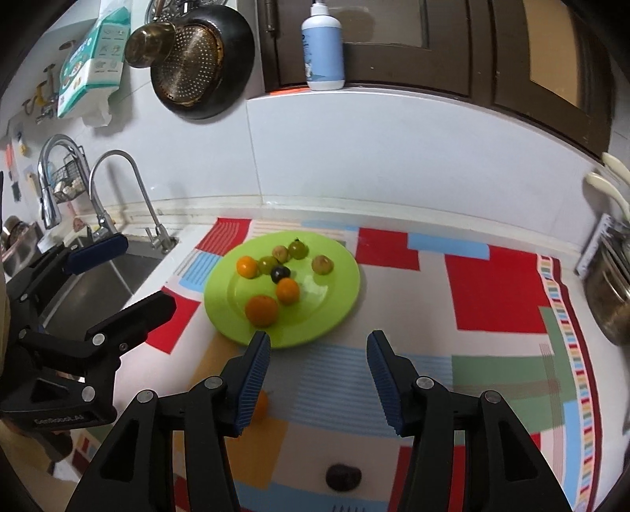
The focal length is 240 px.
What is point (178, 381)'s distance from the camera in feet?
0.766

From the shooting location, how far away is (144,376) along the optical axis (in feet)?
0.763

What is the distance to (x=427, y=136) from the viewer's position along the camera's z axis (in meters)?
0.290

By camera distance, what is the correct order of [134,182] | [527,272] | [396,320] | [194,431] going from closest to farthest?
[194,431] < [396,320] < [527,272] < [134,182]

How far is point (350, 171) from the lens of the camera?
36.4 cm

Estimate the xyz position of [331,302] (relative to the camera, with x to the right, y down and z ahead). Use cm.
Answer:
(1.6, 3.9, 30.1)

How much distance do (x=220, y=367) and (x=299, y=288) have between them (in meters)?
0.149

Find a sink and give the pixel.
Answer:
(98, 288)

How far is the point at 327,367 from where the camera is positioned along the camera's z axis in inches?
9.80

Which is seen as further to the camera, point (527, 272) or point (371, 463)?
point (527, 272)

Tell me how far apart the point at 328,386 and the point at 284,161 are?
34.4cm

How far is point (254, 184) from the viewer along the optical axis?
0.421 metres

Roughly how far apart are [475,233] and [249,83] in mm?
458

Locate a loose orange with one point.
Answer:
(262, 405)

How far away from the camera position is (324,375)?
24.2cm

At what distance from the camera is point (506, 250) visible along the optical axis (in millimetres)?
344

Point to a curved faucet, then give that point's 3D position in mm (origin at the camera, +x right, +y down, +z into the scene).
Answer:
(145,192), at (-341, -154, 371)

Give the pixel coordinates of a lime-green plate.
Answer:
(339, 283)

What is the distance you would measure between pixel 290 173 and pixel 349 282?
21.6 centimetres

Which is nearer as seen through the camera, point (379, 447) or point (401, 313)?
point (379, 447)

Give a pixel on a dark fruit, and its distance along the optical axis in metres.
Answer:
(343, 476), 0.144 metres

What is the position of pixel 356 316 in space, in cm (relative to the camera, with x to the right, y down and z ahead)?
(4.8, 5.7, 29.6)
